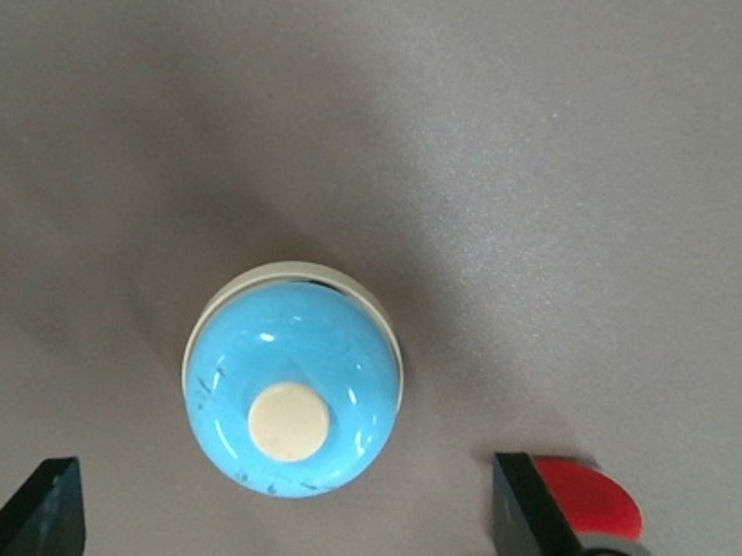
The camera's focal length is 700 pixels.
**How far is the red disc from the end of the gripper fingers? Give it in centimeters. Just the number.**
9.0

